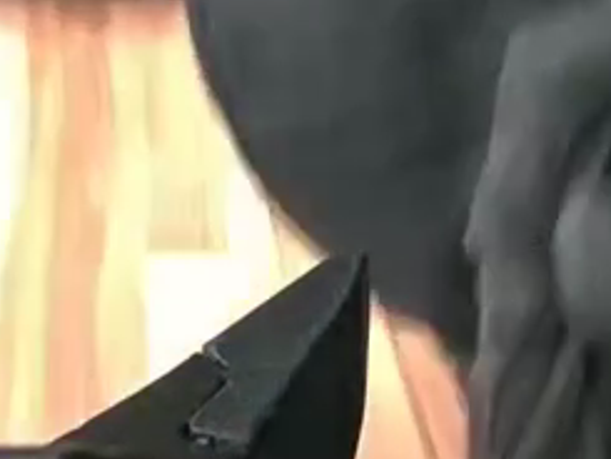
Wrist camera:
sensor-to-pixel (105, 397) distance: 301 millimetres
pixel (592, 323) z-depth: 100 millimetres
distance from camera to pixel (604, 305): 99 millimetres
lens-to-pixel (280, 305) distance: 90 millimetres
range to pixel (325, 377): 83 millimetres
pixel (193, 445) z distance from camera: 64 millimetres
